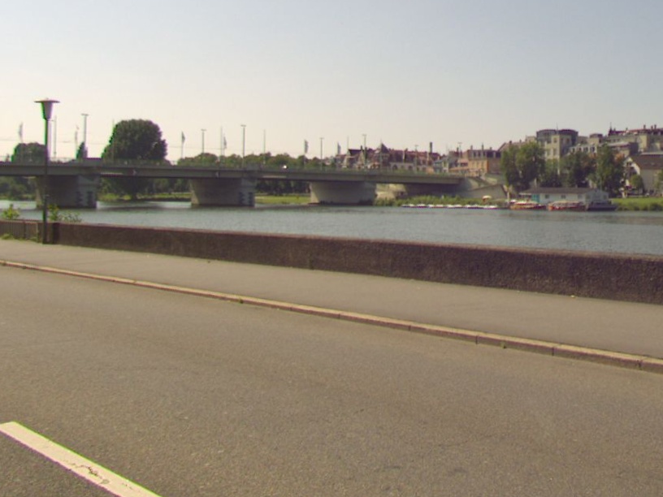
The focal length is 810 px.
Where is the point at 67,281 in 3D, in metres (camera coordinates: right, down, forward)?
(-4.63, 0.52, 15.70)

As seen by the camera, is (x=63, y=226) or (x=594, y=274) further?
(x=63, y=226)

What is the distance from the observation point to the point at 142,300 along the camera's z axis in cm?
1259

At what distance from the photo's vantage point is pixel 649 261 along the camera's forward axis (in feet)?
32.5

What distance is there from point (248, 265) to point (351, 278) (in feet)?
11.0

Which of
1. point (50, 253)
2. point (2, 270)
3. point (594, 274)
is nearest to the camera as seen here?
point (594, 274)

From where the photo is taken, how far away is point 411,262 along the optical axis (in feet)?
43.3

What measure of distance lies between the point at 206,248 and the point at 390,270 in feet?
18.6

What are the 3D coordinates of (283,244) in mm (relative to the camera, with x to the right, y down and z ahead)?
(-853, -95, 15929)

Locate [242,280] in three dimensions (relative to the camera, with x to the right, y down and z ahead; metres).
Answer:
(-1.45, 0.51, 14.39)

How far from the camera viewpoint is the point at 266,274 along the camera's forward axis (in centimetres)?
1536

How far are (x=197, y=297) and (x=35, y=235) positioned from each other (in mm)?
14147

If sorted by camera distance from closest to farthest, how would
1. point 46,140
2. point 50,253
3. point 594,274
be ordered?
1. point 594,274
2. point 50,253
3. point 46,140

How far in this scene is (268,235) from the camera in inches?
664

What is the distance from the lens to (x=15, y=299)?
1290 cm

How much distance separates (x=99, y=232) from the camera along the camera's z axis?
71.9 ft

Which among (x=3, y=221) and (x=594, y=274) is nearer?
(x=594, y=274)

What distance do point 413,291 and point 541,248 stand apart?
1.99m

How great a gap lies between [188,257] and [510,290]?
8.99m

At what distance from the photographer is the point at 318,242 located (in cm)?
1507

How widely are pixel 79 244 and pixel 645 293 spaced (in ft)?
54.8

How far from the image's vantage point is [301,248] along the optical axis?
15.5 metres

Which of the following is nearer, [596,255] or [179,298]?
[596,255]
